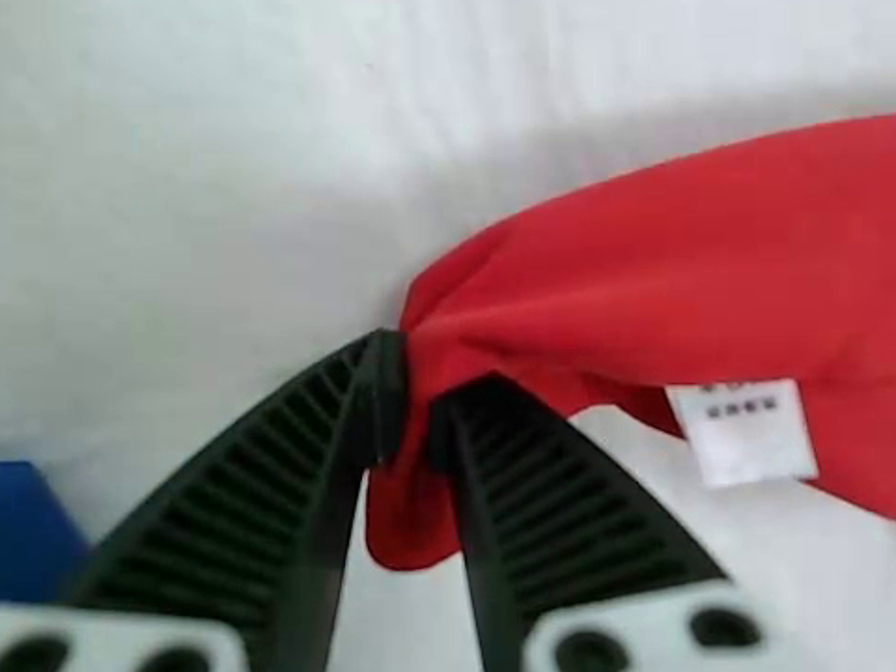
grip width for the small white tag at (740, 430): 1.8 cm
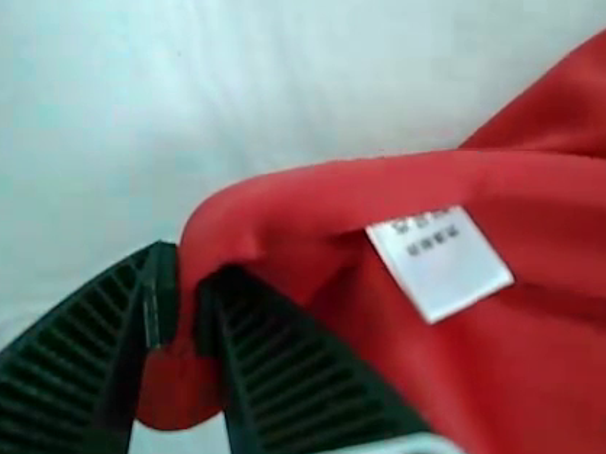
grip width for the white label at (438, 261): 2.0 cm
